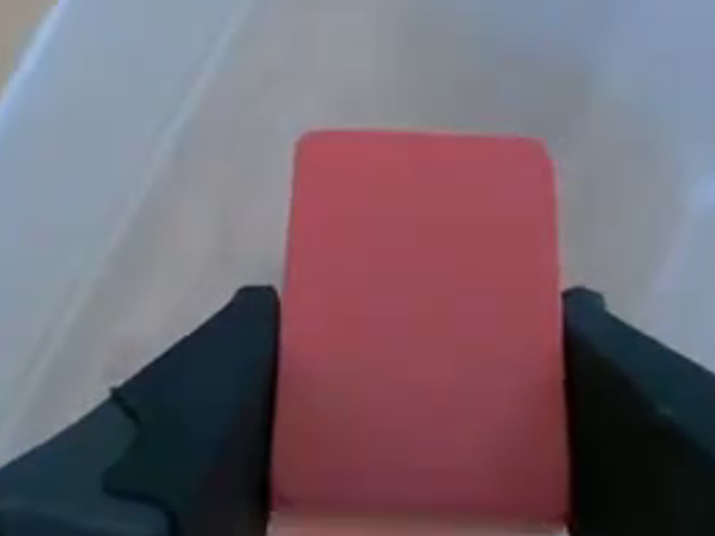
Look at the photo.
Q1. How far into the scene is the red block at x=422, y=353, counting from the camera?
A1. 9.2 centimeters

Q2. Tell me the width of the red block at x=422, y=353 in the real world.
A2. 2.9 centimeters

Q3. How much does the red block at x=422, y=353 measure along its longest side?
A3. 4.1 centimeters

